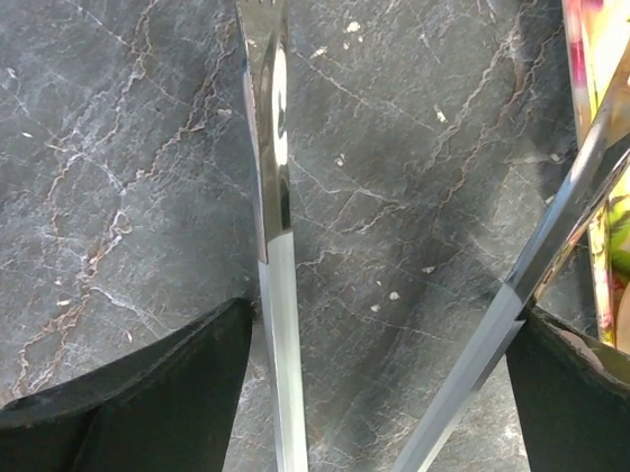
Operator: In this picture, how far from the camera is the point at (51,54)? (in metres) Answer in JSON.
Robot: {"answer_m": 0.136}
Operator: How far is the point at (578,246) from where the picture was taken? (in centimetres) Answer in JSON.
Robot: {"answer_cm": 13.8}
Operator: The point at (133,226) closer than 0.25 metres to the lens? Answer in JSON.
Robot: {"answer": true}
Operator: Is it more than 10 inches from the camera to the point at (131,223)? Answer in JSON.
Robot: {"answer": false}
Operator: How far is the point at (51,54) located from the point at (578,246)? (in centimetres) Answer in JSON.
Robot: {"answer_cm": 15.5}
